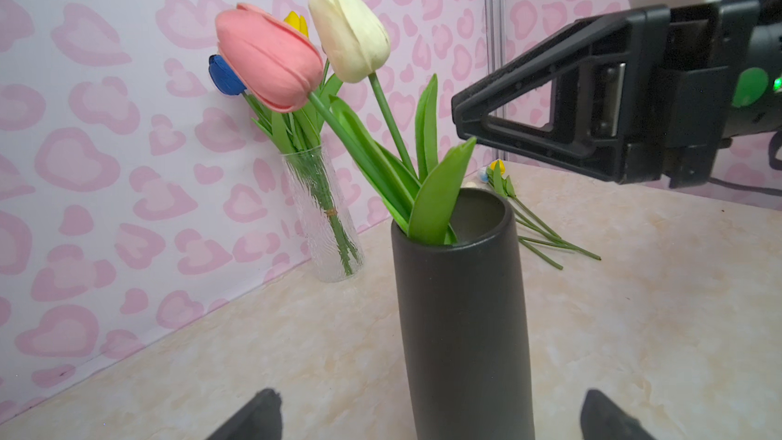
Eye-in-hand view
[request] If a fog effect that thickens with distance were added to this image, which of the tall leaf at (437, 198) or the vase at (334, 246) would look more washed out?
[reply] The vase
[request] Suppose the vase at (334, 246) and the cream-yellow tulip at (353, 35) traded spots. Would the vase at (334, 246) then be nearer the camera than the cream-yellow tulip at (353, 35)?
[reply] Yes
[request] If the vase at (334, 246) were removed, would the number of items to the right of the gripper, from the camera's view, go down?
[reply] No
[request] If the gripper swept sideways toward the vase at (334, 246), which of its sides, right or left, would the gripper reach first, as seen from the camera?
[reply] Right
